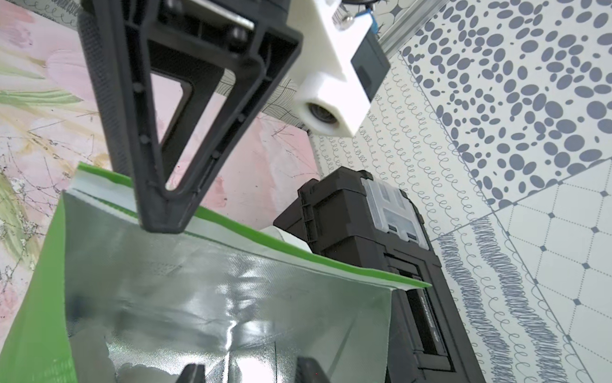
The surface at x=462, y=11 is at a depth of 66 centimeters.
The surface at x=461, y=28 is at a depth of 65 centimeters.
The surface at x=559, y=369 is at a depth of 47 centimeters.
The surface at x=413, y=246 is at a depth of 49 centimeters.
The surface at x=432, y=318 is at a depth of 43 centimeters.
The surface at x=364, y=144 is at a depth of 75 centimeters.
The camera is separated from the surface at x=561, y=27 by 55 centimeters.
